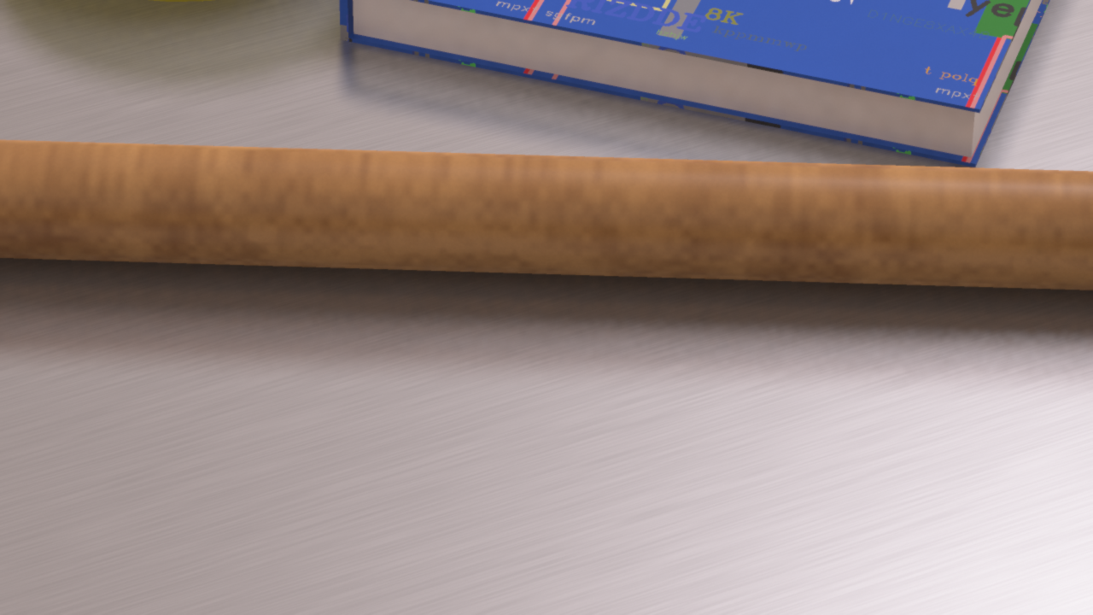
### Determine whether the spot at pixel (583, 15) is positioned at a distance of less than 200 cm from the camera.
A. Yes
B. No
A

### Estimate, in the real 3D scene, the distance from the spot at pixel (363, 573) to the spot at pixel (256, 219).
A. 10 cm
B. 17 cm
A

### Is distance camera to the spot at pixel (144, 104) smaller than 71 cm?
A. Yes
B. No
B

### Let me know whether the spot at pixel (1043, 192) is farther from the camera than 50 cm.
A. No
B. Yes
B

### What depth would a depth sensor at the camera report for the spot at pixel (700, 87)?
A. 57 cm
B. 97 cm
B

